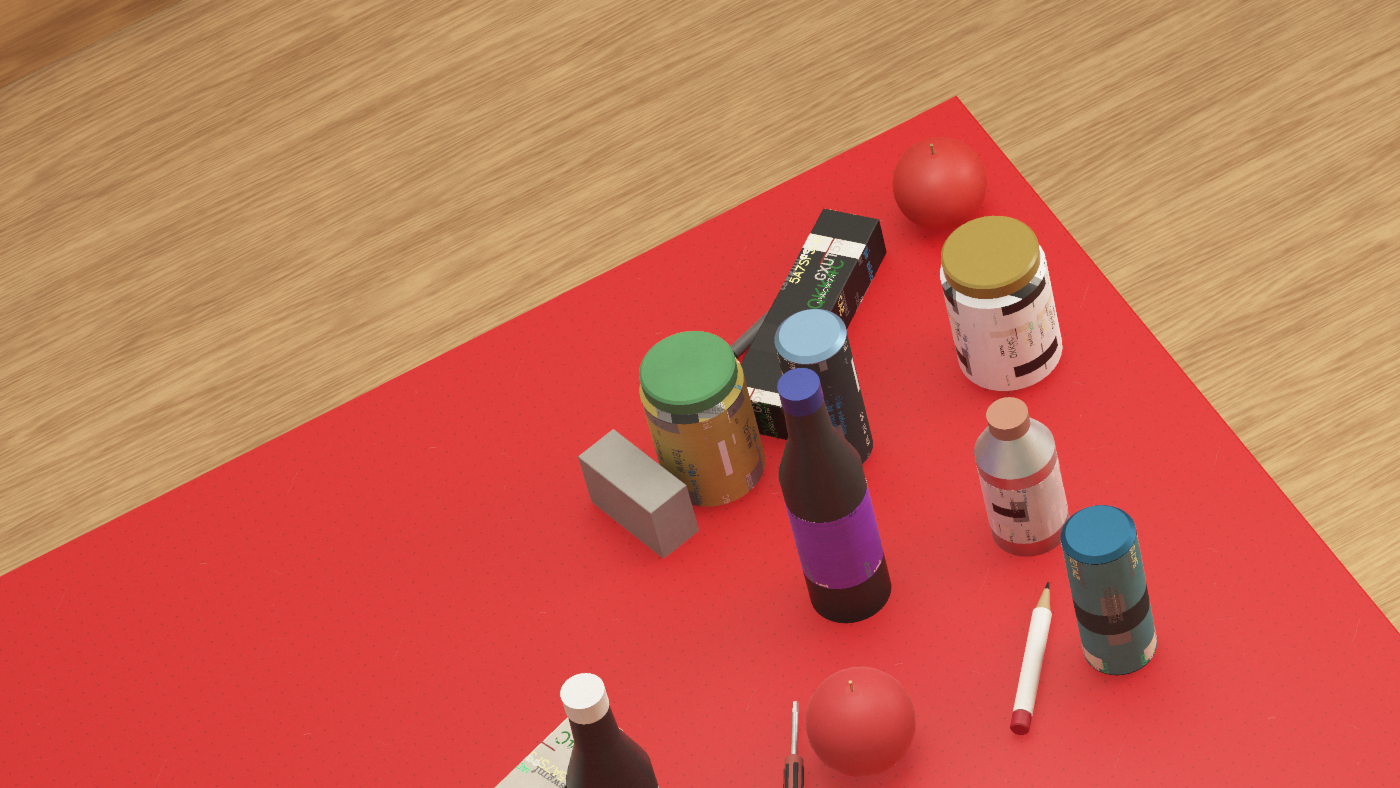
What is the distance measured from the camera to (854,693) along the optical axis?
147.52 inches

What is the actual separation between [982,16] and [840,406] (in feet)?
4.16

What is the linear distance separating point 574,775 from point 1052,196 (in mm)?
1444

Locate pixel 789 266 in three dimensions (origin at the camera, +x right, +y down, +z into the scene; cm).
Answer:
(6.9, -9.8, 412.2)

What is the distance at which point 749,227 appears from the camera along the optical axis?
13.638 ft

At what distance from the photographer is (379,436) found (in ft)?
13.40

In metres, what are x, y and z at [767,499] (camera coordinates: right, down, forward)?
(0.050, 0.078, 3.973)

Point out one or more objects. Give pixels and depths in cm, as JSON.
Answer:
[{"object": "block", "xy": [638, 493], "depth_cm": 392.7}, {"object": "bottle", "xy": [829, 507], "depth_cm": 378.5}]

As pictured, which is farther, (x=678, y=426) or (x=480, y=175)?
(x=480, y=175)

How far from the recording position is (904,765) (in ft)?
12.43

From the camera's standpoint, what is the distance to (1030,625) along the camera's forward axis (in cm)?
383.7

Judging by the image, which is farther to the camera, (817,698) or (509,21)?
(509,21)

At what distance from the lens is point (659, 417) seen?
3.91m

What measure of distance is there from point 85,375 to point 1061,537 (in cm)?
153.8

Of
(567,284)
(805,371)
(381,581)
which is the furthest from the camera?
(567,284)

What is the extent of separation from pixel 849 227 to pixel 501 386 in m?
0.29

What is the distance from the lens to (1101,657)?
3.79 meters

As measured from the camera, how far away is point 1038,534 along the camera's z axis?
12.712ft
